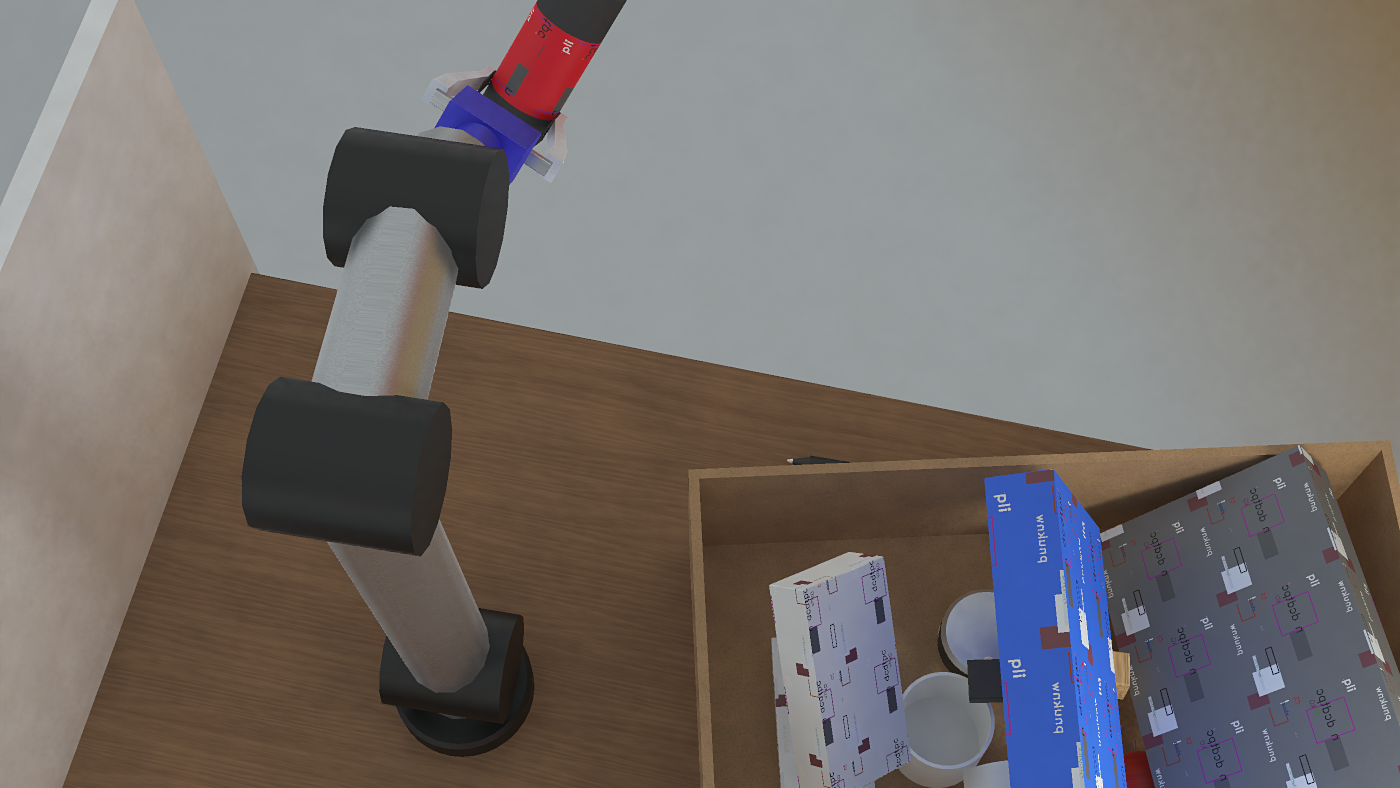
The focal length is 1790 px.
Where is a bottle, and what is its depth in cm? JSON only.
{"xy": [550, 57], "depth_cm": 139.9}
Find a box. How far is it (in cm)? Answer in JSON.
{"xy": [841, 672], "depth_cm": 143.0}
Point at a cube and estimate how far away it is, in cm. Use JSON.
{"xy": [984, 681], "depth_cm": 147.7}
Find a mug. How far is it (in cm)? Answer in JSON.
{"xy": [944, 729], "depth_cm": 157.4}
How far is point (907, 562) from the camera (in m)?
1.655
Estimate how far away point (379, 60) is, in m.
2.762
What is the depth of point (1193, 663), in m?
1.478
